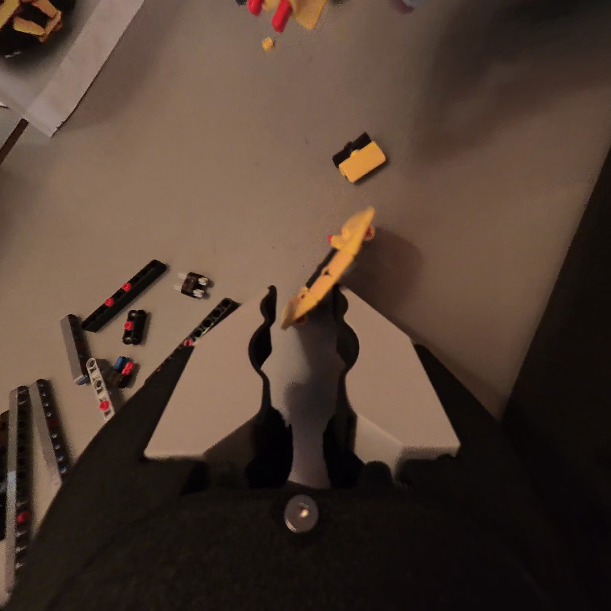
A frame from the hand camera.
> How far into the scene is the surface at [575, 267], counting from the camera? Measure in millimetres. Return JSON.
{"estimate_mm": 119}
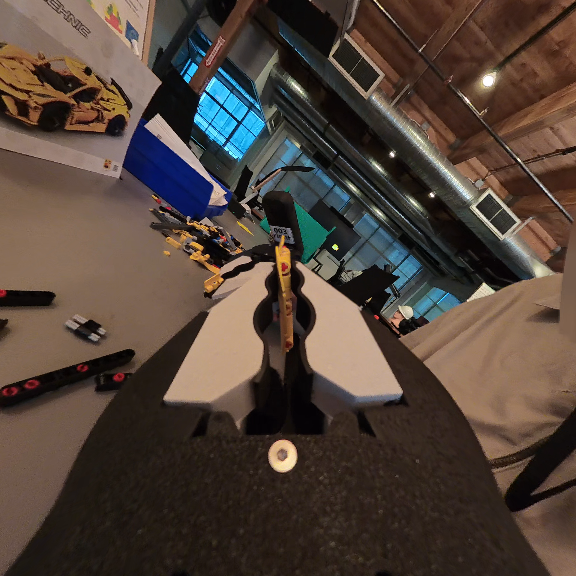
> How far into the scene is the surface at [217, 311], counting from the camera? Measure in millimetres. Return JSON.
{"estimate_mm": 95}
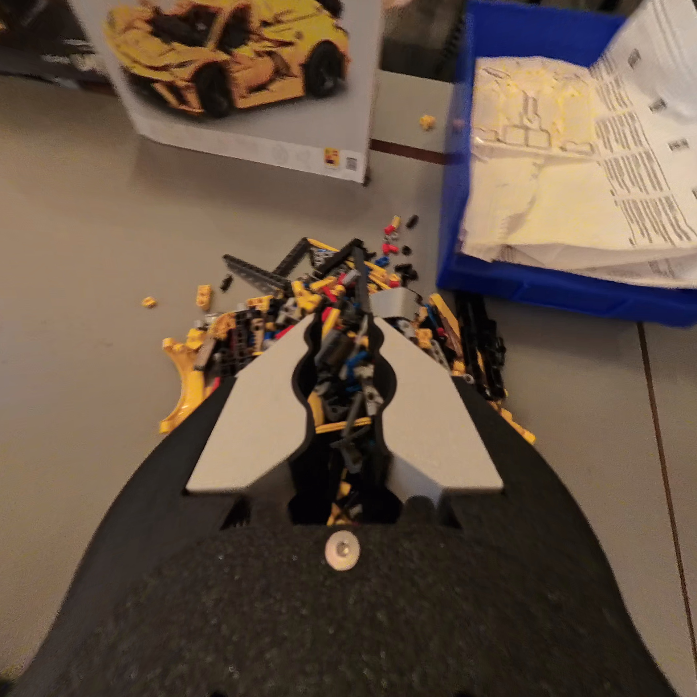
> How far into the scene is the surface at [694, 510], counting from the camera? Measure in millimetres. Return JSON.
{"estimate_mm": 207}
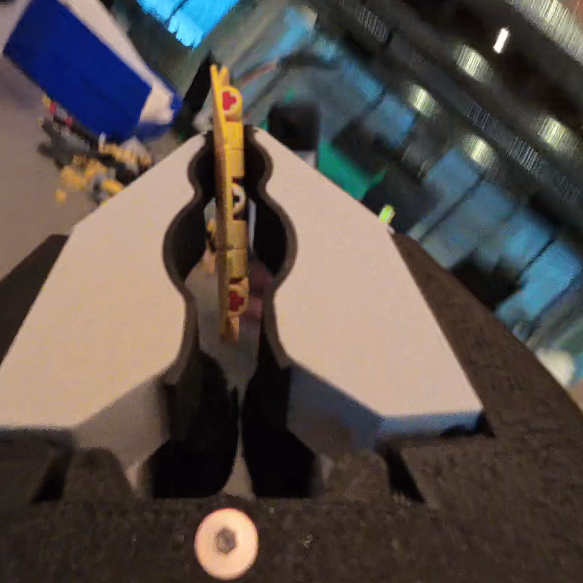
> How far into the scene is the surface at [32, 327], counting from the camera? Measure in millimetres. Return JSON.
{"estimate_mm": 76}
